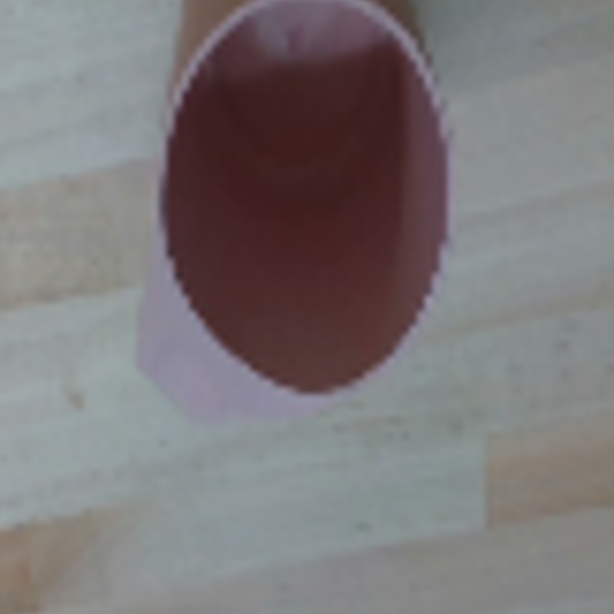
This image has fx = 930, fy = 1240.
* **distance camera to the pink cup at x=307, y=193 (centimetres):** 32.3
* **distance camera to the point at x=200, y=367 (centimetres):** 35.0
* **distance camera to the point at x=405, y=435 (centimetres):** 37.4
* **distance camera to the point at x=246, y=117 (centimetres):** 33.0
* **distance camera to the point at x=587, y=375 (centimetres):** 36.6
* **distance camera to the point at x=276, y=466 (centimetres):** 37.6
